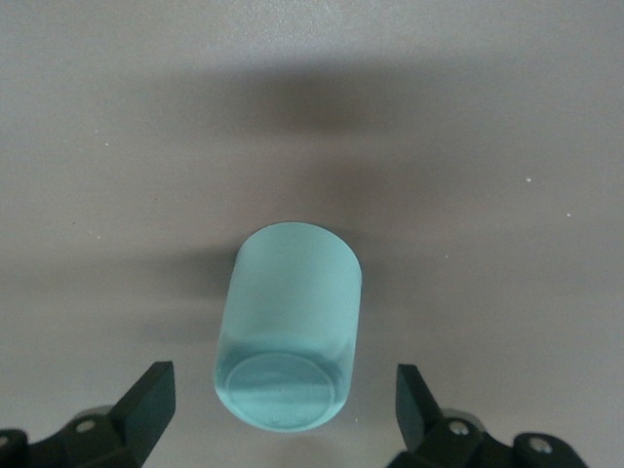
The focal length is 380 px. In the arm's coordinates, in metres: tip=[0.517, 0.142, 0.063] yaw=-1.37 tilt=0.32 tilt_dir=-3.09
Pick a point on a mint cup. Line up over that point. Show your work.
Mint cup: pixel (288, 327)
Where the gripper would land: (289, 372)
Offset right in the picture ≈ 0.001 m
Offset up in the picture ≈ 0.028 m
Picture right, in the arm's axes = (cos(yaw), sin(yaw)) = (cos(-1.37), sin(-1.37)) = (0.199, -0.980)
Picture up, in the arm's axes = (-sin(yaw), cos(yaw)) = (0.980, 0.199)
Move = offset right * picture right + offset up * picture up = 0.001 * (0.199, -0.980) + 0.028 * (0.980, 0.199) = (0.028, 0.005) m
New position = tip + move = (0.517, 0.142) + (0.028, 0.005) = (0.545, 0.147) m
Length of the move = sqrt(0.028^2 + 0.005^2) = 0.028 m
Lined up to begin with (within 0.02 m)? 0.028 >= 0.02, so no
